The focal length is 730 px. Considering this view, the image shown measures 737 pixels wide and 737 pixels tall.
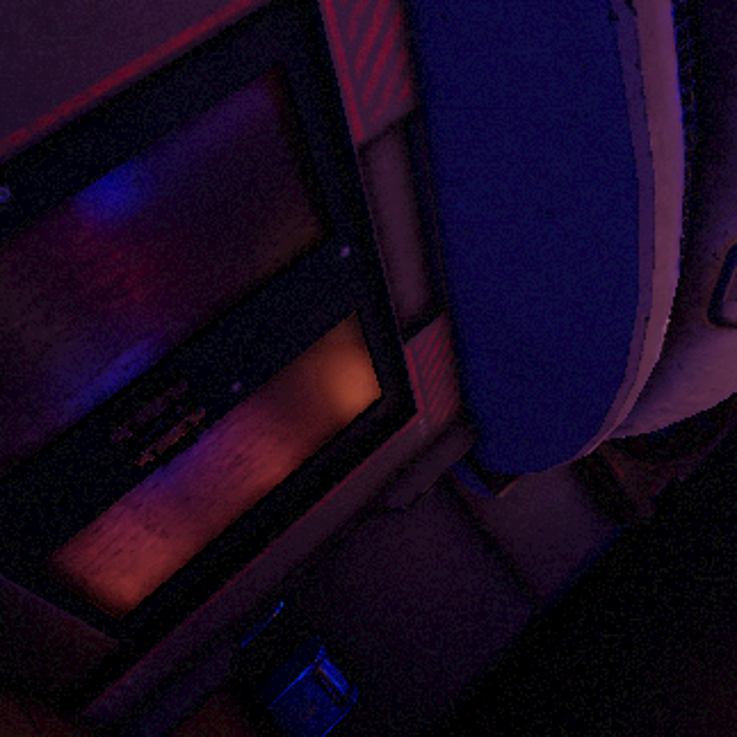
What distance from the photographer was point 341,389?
4.14 metres

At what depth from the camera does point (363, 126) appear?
2.94 meters

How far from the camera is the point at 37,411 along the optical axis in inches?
111

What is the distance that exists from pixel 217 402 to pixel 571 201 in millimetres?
1813

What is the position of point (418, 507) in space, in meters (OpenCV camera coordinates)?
(0.78, 2.09, 11.01)

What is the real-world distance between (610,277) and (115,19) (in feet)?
6.33

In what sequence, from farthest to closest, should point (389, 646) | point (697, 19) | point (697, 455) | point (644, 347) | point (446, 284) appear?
point (697, 455)
point (389, 646)
point (446, 284)
point (644, 347)
point (697, 19)

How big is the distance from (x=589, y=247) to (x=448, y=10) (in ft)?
3.33

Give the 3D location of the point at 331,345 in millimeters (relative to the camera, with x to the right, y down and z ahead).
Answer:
(-185, -123, 3849)

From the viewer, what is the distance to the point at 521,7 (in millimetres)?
2290

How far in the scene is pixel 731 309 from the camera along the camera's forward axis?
128 inches

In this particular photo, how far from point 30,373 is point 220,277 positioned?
2.66 ft

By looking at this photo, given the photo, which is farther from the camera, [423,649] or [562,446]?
[423,649]

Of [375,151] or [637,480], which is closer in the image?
[375,151]

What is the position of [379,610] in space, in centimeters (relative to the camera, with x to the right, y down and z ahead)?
(19, 356, 1081)

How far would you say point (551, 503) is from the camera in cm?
1181

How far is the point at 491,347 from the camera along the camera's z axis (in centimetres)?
409

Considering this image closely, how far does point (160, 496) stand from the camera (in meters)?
3.61

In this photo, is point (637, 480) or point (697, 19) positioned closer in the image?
point (697, 19)

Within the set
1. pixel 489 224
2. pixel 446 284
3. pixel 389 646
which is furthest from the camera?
pixel 389 646

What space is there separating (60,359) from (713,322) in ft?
9.25

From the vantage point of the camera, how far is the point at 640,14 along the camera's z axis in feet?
6.72

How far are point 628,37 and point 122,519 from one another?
2.92m
